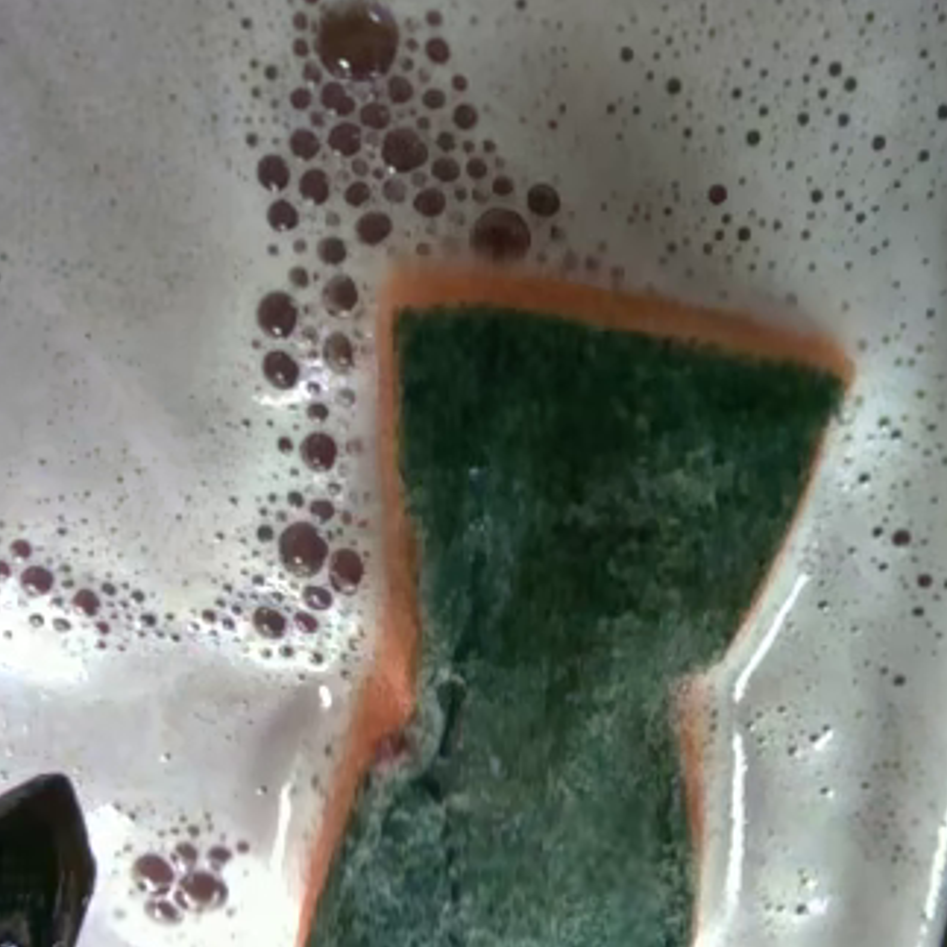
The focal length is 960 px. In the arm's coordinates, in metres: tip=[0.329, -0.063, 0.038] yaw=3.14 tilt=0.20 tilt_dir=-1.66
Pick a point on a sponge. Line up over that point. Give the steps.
Sponge: pixel (605, 420)
Going straight down, the gripper lands at: (554, 700)
Gap right in the image ≈ 0.006 m
Gap up in the image ≈ 0.036 m
Image right, in the arm's axes = (cos(yaw), sin(yaw)) = (cos(3.14), sin(3.14)) = (-1.000, 0.002)
Image up, in the arm's axes = (-sin(yaw), cos(yaw)) = (-0.002, -1.000)
Move = gap right × image right + gap up × image up = 0.006 × (-1.000, 0.002) + 0.036 × (-0.002, -1.000) = (-0.006, -0.036) m
Goal = tip + move = (0.329, -0.063) + (-0.006, -0.036) = (0.323, -0.099) m
Length of the move = √((-0.006)² + (-0.036)²) = 0.036 m
Lined up already (within 0.02 m)? 0.036 ≥ 0.02, so no
